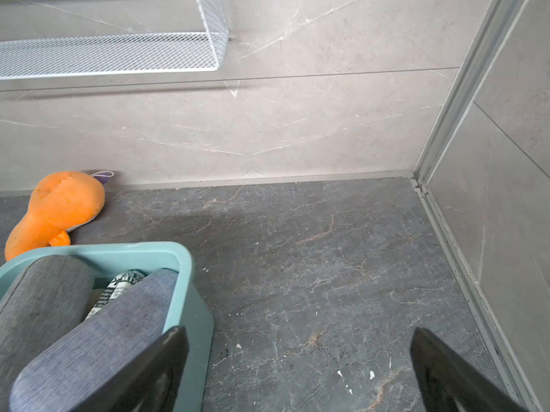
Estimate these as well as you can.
remaining gripper advance to the teal storage box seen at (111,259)?
160 millimeters
how far sideways is the teal storage box from the tool tip
Left 233 millimeters
